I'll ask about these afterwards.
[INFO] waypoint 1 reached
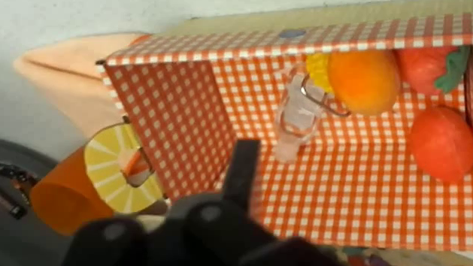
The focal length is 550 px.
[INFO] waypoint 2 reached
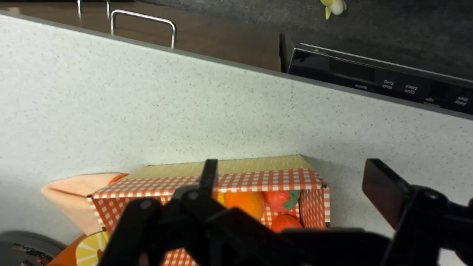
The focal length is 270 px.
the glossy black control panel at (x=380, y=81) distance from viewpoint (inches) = 14.3
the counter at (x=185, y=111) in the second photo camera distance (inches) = 14.1
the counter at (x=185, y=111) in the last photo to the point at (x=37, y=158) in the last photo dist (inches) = 10.7
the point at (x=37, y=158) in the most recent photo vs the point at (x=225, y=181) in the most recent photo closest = point at (x=225, y=181) in the most recent photo
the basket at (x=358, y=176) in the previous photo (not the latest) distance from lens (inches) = 18.0
